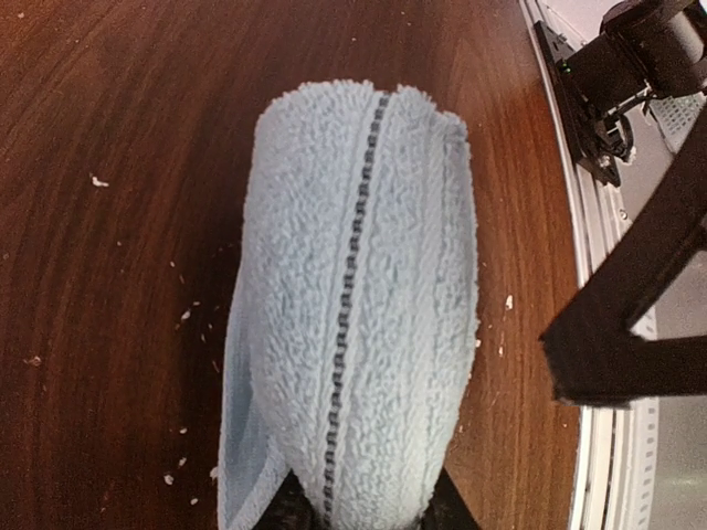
- Tell me if the spot at 467,89 is farther away than the spot at 232,125. Yes or no?
- yes
- What's the depth of the spot at 339,12 in this frame? I need it in centimetres. Use a full sentence.
- The range from the camera to the spot at 339,12 is 17.0 cm.
- Report the depth value at the spot at 317,469. I need it in centimetres. Use a full sentence.
- From the lens, the spot at 317,469 is about 6.2 cm away.
- Quick one: the spot at 325,180 or the spot at 589,441, which is farther out from the camera? Use a full sentence.
- Of the spot at 589,441 and the spot at 325,180, the one farther from the camera is the spot at 589,441.
- Could you estimate how far the spot at 481,458 is from the camera? I need it in centimetres. Use a full sentence.
- Along the camera's viewing axis, the spot at 481,458 is 14.0 cm out.
- Based on this photo, what's the distance between the spot at 481,458 and the spot at 325,180? I need it in centimetres. Use a full sentence.
- distance from the spot at 481,458 to the spot at 325,180 is roughly 13.2 cm
